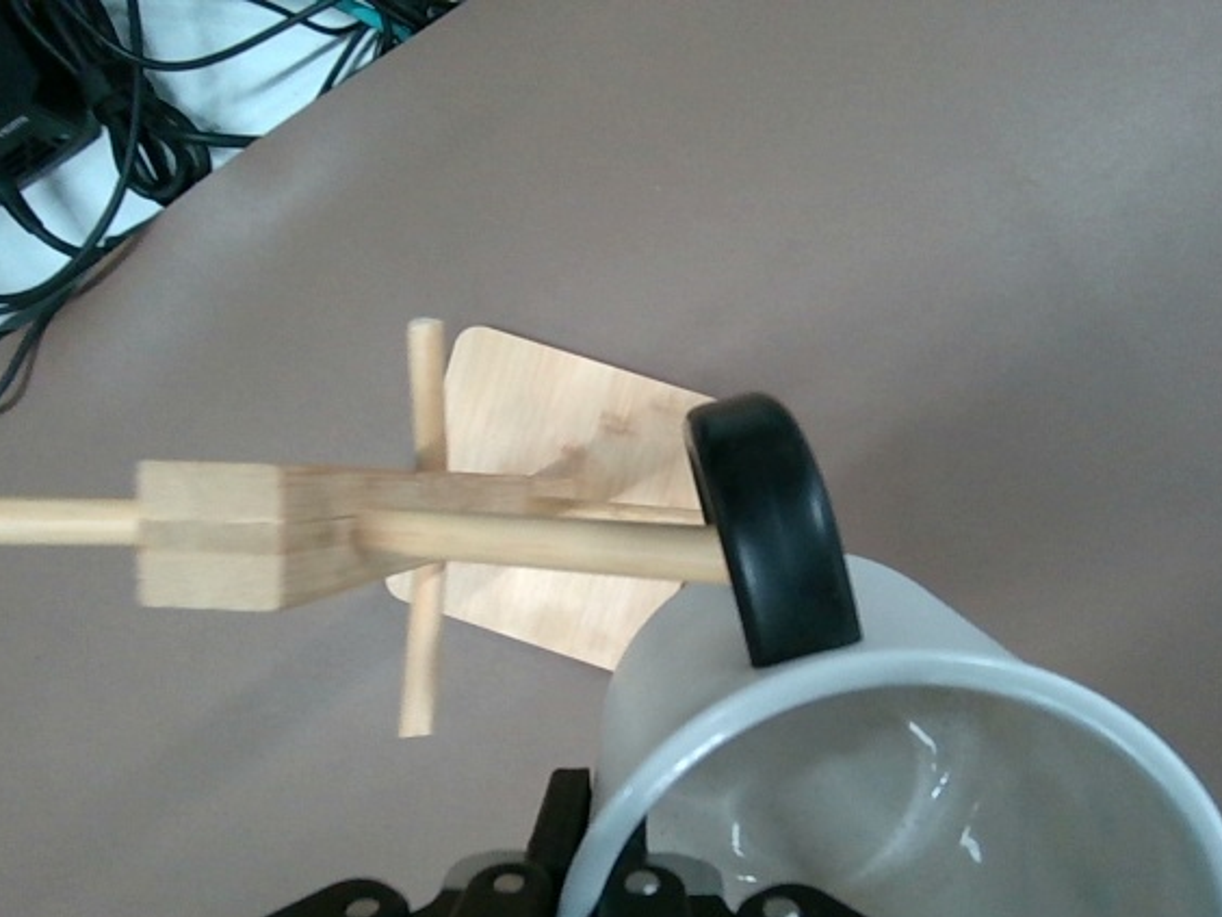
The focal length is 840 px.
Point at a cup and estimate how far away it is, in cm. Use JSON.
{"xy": [908, 770], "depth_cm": 19.3}
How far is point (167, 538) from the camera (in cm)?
14.1
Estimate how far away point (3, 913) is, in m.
0.518
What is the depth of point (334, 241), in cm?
48.1
